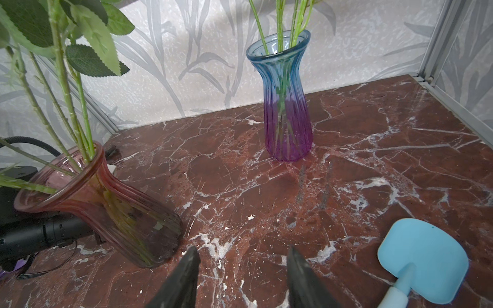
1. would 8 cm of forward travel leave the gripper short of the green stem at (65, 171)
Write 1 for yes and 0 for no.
1
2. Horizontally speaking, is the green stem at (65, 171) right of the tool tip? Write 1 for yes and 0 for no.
0
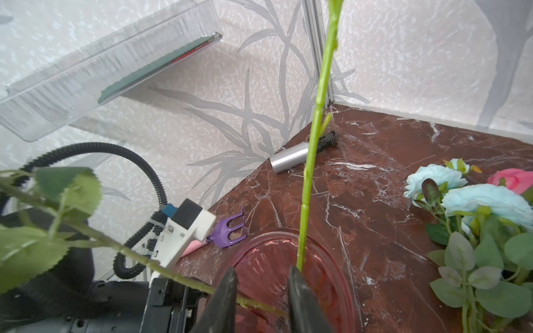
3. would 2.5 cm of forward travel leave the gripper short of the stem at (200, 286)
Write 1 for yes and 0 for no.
1
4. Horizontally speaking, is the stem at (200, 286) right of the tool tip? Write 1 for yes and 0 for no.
0
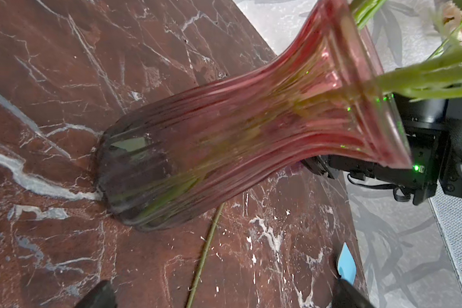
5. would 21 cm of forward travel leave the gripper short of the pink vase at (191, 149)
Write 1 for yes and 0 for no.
0
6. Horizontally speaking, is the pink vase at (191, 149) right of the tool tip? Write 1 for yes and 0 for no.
0
